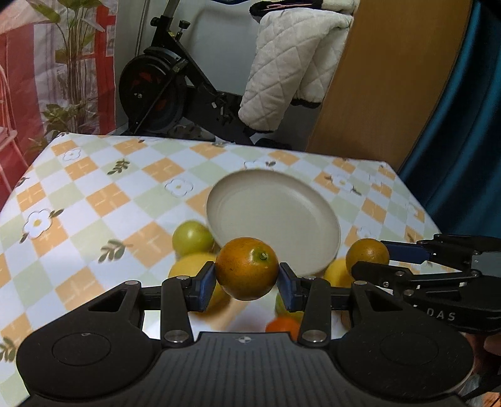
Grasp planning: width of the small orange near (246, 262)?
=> about 3.9 cm
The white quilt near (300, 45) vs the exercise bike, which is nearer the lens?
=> the white quilt
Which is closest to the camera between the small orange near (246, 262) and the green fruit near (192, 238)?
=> the small orange
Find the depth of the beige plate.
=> about 36.1 cm
